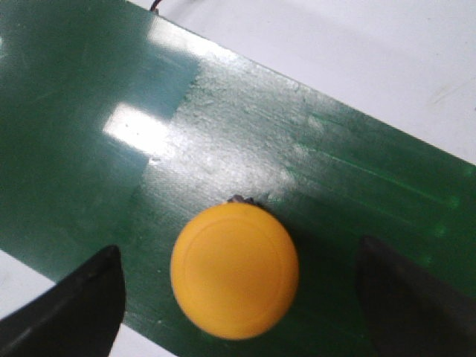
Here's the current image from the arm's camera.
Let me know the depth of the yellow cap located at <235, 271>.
Approximately 4.3 in.

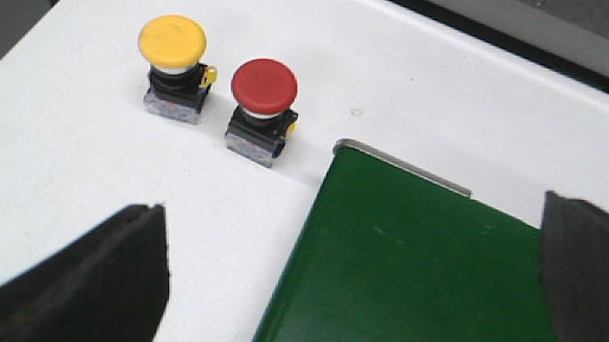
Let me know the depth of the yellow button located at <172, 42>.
Approximately 13.2 in.

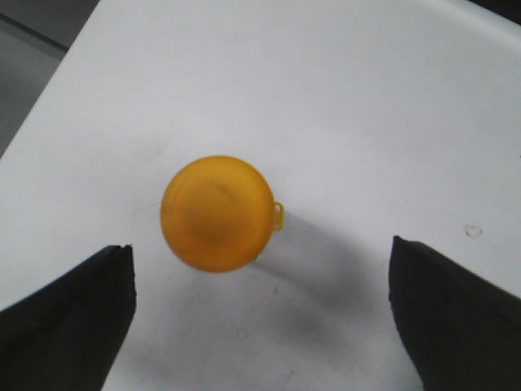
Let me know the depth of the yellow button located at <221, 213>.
Approximately 5.1 in.

